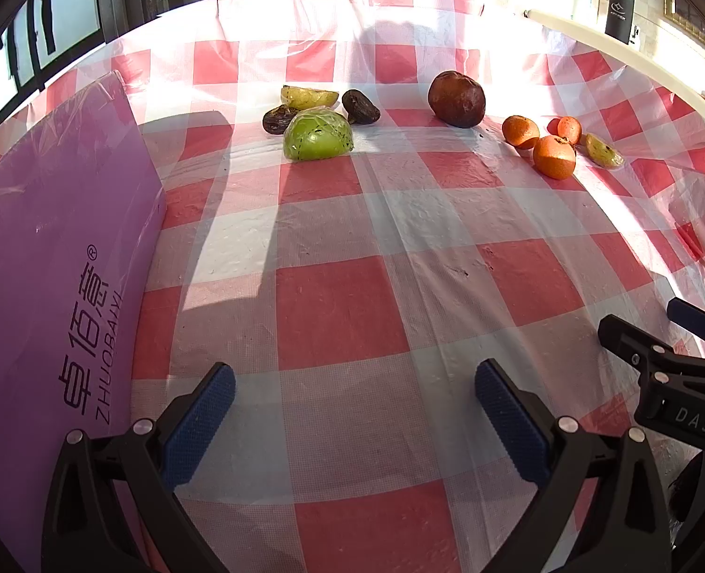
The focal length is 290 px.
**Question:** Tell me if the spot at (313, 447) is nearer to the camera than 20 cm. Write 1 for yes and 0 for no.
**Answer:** 1

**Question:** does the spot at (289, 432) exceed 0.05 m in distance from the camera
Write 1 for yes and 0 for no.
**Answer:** 1

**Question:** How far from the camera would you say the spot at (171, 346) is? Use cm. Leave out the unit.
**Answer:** 12.1

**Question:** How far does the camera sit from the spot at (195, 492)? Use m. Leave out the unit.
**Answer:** 0.082

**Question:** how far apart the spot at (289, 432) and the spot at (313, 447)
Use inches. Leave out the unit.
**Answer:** 0.4

